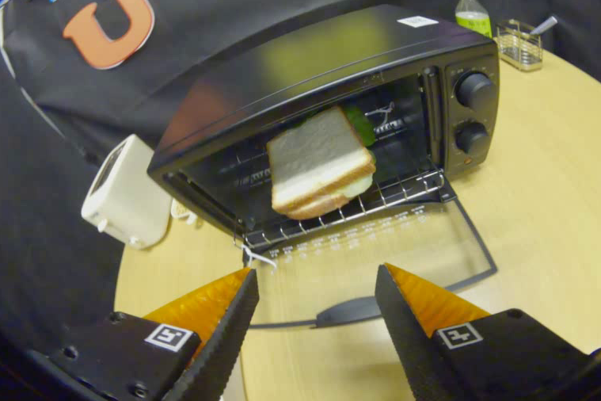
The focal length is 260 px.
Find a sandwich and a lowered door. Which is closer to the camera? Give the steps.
Sandwich: pixel (320, 164), depth ~ 24.4 cm
Lowered door: pixel (391, 251), depth ~ 27.0 cm
Compare the depths: 24.4 < 27.0
Answer: sandwich
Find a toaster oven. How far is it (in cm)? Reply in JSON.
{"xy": [328, 112], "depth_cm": 29.3}
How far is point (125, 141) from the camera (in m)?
0.426
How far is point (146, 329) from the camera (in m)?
0.056
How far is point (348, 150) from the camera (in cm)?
24.1
